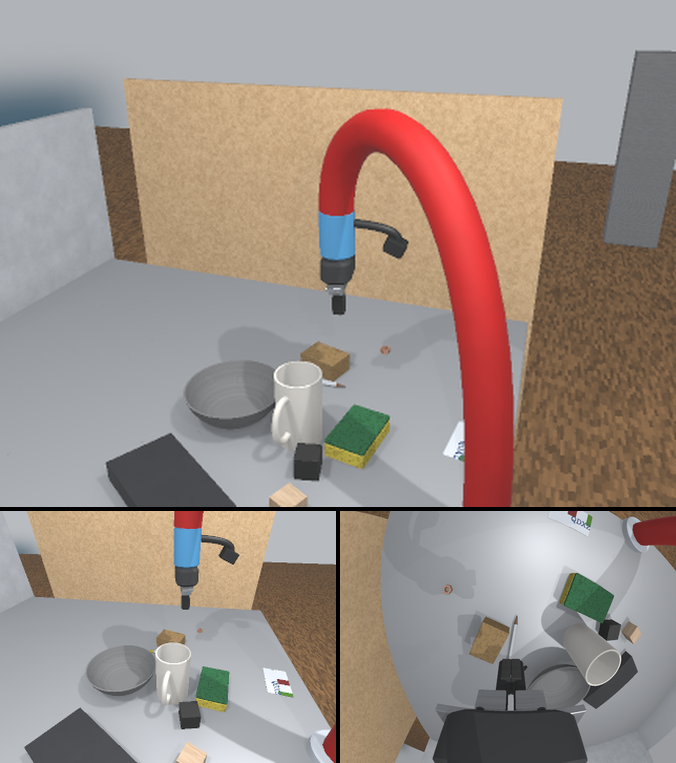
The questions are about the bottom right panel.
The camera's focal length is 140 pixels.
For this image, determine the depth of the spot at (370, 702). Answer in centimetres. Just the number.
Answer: 30.8
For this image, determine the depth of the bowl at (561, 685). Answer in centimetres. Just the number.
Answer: 32.8
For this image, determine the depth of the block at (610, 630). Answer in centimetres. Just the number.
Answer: 22.8
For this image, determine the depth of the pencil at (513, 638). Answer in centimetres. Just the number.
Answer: 26.9
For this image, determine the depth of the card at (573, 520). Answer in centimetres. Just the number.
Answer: 17.3
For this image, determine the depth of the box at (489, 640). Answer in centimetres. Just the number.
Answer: 24.2
